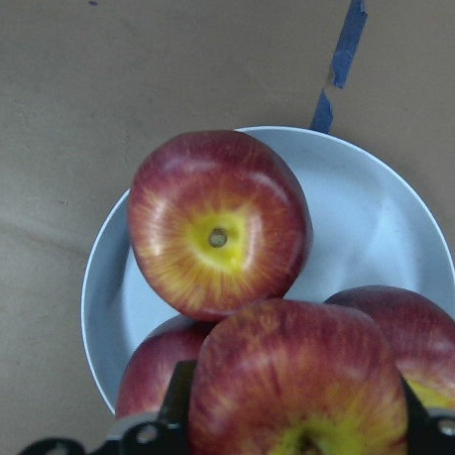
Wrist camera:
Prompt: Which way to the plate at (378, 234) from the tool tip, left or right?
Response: Right

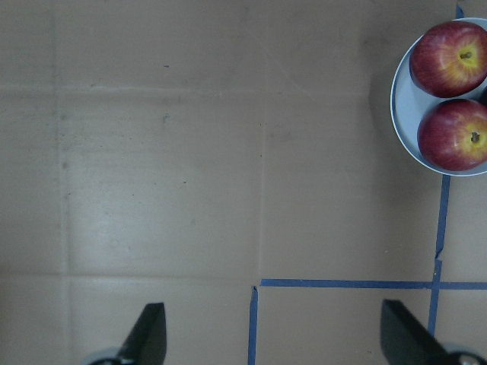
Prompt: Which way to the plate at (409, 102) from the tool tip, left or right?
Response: Right

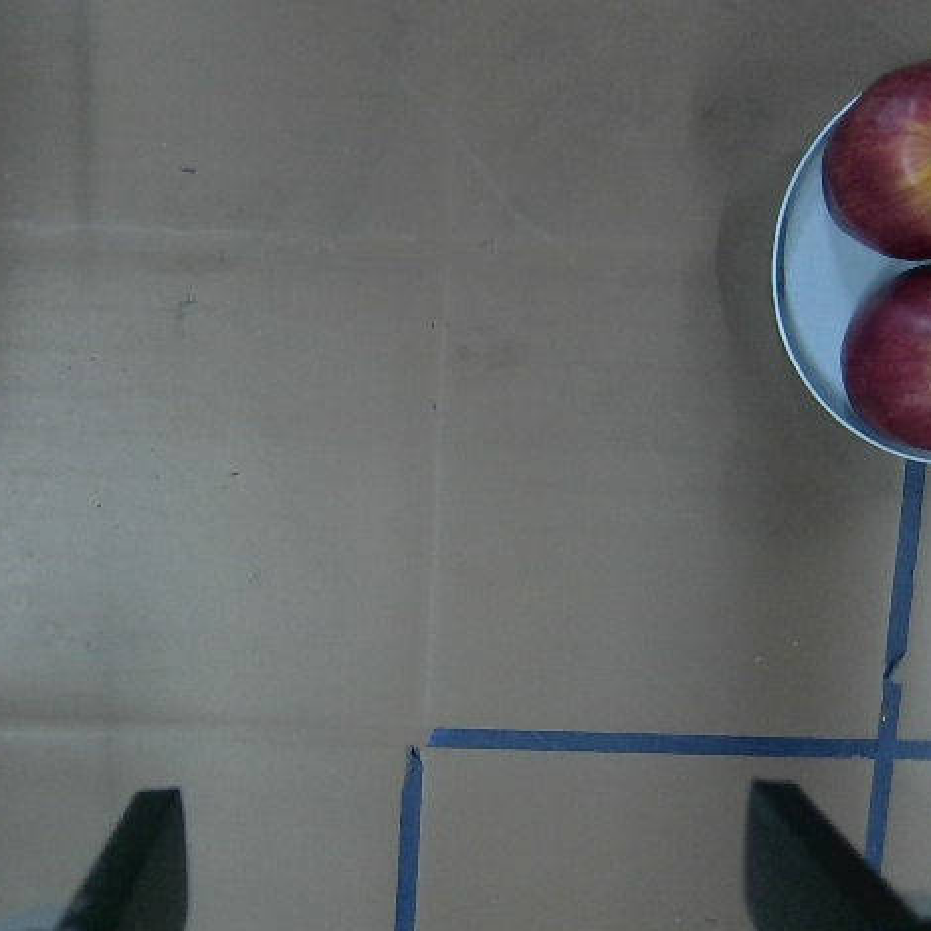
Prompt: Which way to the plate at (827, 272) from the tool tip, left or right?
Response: Right

